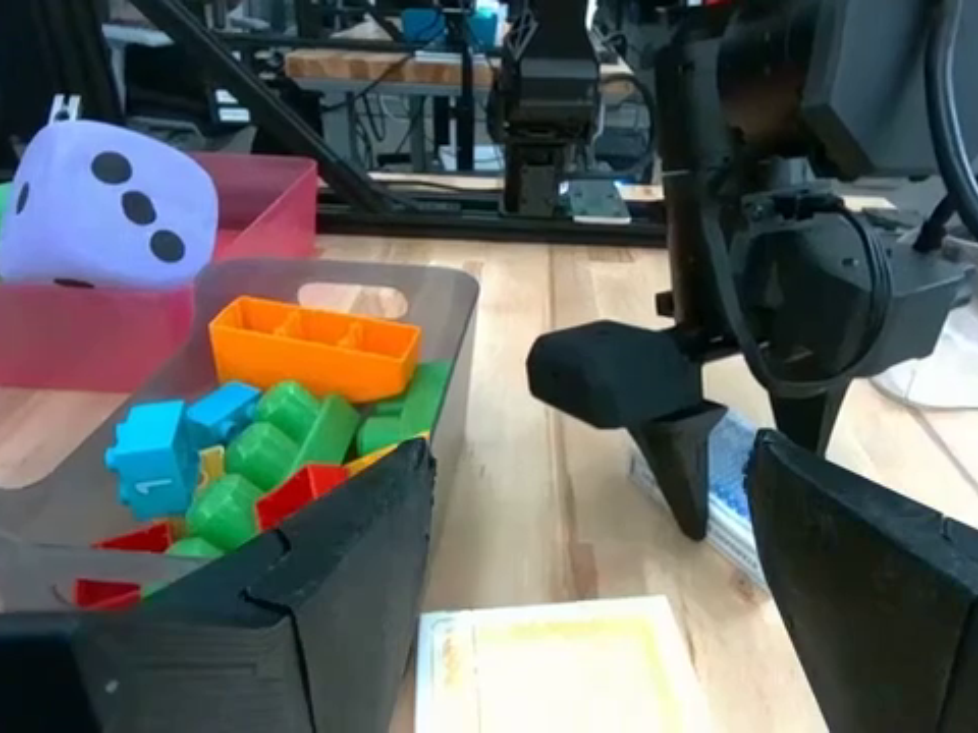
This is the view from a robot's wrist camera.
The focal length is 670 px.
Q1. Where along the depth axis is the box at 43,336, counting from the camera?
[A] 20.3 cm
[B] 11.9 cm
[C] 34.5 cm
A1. [C]

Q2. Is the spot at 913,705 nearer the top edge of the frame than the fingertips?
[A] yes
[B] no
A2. [B]

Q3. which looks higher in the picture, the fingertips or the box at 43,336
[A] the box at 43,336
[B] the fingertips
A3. [A]

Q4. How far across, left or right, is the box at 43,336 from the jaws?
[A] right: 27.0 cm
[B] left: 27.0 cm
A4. [B]

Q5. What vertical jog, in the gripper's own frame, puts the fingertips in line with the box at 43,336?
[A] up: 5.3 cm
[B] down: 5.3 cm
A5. [B]

